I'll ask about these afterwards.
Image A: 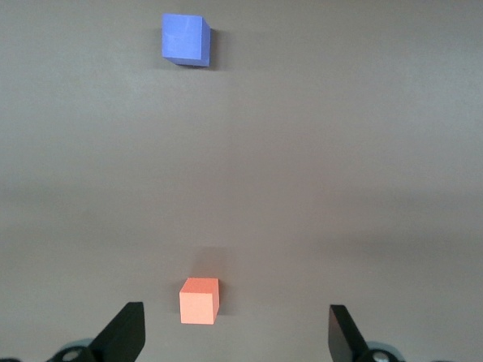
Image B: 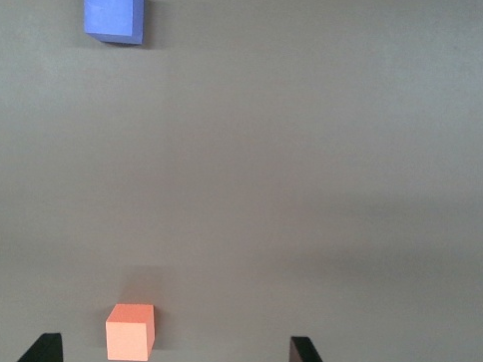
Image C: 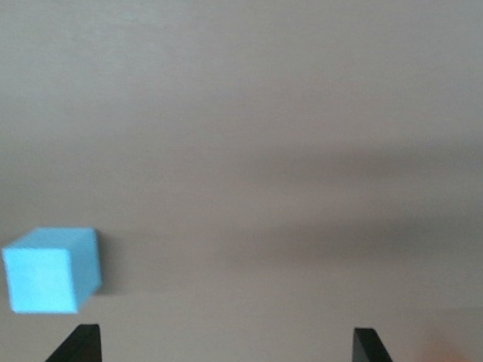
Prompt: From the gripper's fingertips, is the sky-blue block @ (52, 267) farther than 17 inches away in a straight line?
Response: no

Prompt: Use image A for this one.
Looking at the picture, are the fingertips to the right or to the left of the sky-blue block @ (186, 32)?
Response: right

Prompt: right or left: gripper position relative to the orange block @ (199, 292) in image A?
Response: right

